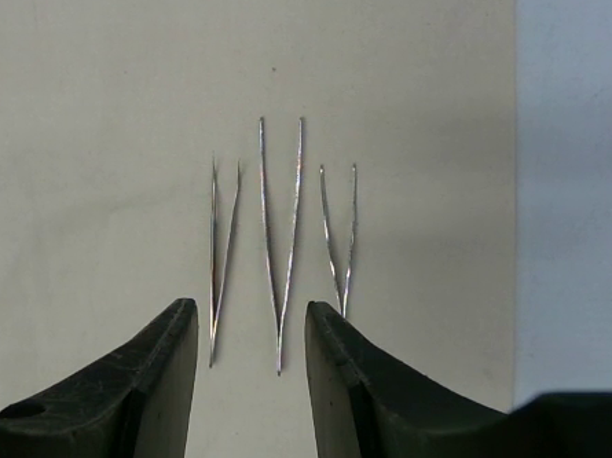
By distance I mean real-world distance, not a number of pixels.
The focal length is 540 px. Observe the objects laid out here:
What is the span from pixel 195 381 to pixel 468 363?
0.151 m

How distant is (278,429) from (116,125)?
194mm

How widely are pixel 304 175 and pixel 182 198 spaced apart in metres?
0.067

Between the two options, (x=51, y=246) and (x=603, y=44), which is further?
(x=51, y=246)

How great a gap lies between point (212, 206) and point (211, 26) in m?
0.092

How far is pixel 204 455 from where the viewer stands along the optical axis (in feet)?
1.038

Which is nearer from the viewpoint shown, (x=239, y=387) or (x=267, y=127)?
(x=267, y=127)

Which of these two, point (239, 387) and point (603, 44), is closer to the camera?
point (603, 44)

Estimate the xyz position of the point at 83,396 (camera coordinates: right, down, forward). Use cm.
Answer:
(-3.3, 2.5, 7.8)

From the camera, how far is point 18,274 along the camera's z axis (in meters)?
0.305

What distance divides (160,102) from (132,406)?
0.230m

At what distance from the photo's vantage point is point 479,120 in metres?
0.271

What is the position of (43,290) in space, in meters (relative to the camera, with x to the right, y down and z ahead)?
(-0.155, 0.037, 0.306)

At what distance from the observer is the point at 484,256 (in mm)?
282

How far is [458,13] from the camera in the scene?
0.263 m

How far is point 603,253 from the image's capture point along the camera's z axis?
27.9 cm

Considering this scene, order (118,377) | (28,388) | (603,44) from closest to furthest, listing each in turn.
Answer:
(118,377)
(603,44)
(28,388)

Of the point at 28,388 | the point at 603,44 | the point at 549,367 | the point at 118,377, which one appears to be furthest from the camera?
the point at 28,388

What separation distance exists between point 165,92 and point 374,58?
0.108 meters

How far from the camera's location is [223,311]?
29.8cm

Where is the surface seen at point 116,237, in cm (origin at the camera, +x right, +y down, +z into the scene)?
(-10.7, 0.5, 29.6)

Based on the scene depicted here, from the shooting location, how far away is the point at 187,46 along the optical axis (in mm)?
275

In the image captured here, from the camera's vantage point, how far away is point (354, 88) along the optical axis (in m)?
0.272
